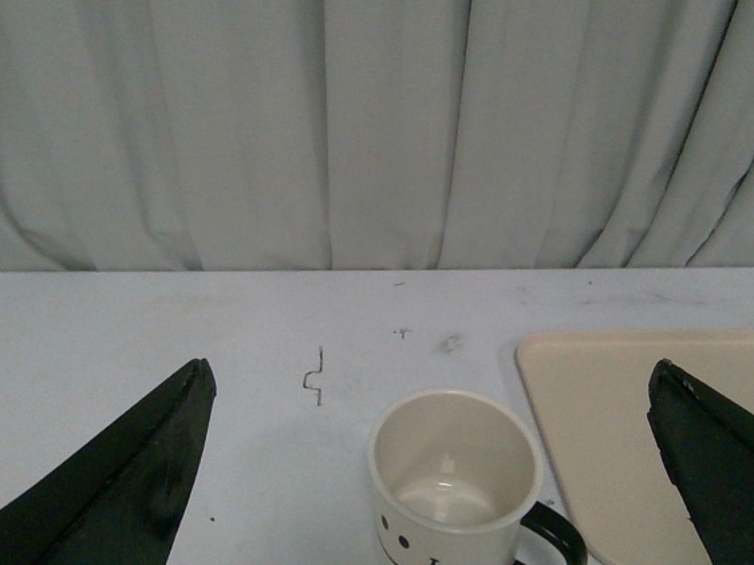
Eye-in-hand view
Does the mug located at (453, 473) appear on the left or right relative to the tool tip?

right

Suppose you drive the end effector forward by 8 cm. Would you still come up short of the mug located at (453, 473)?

Yep

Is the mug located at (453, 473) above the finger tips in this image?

Nope

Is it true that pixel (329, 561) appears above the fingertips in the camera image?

Nope

